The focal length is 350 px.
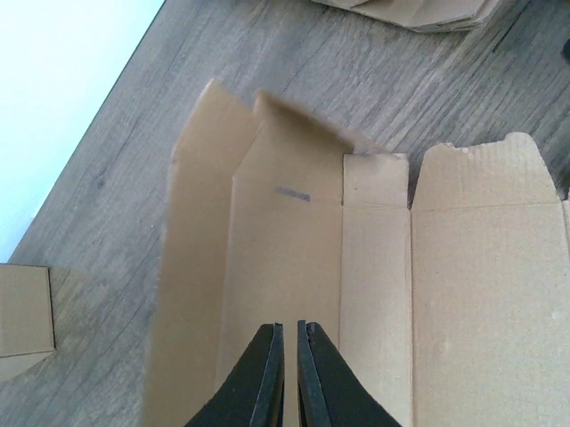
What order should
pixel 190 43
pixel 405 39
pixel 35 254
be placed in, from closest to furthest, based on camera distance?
1. pixel 405 39
2. pixel 190 43
3. pixel 35 254

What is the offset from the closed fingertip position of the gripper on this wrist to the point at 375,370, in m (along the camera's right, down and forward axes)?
(0.060, 0.072, 0.145)

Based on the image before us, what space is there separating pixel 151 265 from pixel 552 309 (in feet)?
1.113

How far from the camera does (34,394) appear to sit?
413 mm

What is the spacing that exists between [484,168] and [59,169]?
54.8 cm

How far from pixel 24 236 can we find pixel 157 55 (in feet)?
1.065

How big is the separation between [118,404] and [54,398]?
11.0 centimetres

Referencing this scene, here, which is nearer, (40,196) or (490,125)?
(490,125)

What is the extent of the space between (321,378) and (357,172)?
23.0cm

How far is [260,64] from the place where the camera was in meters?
0.352

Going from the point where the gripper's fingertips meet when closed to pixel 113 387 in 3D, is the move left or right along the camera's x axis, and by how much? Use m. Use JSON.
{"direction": "left", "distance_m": 0.180}

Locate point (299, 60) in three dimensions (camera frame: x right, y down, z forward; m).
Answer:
(0.010, -0.148, 0.329)

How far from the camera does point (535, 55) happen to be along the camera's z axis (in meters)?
0.234

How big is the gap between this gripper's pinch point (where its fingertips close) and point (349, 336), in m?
0.173

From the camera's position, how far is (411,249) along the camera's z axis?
246 millimetres

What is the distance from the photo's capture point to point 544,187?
21.6 cm

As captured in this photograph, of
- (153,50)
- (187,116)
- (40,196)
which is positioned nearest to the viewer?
(187,116)

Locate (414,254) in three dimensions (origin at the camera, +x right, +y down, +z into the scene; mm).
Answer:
(88, 27, 244)

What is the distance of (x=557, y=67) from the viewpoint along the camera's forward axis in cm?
22.6

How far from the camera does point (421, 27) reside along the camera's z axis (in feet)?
0.859

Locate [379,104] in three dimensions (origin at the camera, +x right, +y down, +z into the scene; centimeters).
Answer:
(7.4, -9.0, 28.1)

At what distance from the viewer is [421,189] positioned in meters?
0.251

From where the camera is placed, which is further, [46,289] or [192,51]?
[46,289]

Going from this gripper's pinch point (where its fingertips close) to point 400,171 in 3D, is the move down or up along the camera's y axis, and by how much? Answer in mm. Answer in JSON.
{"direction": "up", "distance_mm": 69}

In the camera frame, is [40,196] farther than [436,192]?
Yes

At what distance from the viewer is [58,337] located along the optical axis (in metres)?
0.414

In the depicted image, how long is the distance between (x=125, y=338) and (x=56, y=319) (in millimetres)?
130
